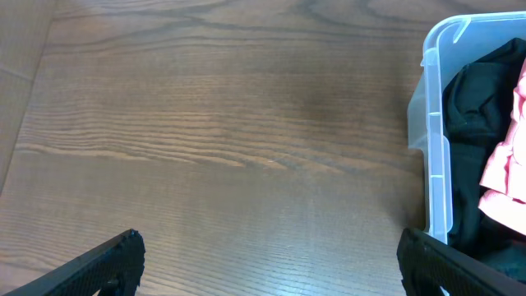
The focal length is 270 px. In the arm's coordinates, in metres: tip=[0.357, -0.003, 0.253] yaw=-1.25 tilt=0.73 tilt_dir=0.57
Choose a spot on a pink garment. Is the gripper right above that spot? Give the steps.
Pink garment: at (503, 200)
Where the gripper would land: (306, 223)
Error right in the picture ~ 0.174 m
Error up in the picture ~ 0.025 m
Picture right, in the arm's axes = (cos(yaw), sin(yaw)) = (cos(-1.25), sin(-1.25)) = (0.315, -0.949)
Picture up, in the arm's axes = (-sin(yaw), cos(yaw)) = (0.949, 0.315)
Move = error right * picture right + error up * picture up = 0.174 * (0.315, -0.949) + 0.025 * (0.949, 0.315) = (0.079, -0.157) m
New position = tip + move = (0.357, -0.003) + (0.079, -0.157) = (0.436, -0.160) m
Distance to move = sqrt(0.079**2 + (-0.157)**2) = 0.176 m
Lined up (within 0.02 m)? 0.176 >= 0.02, so no
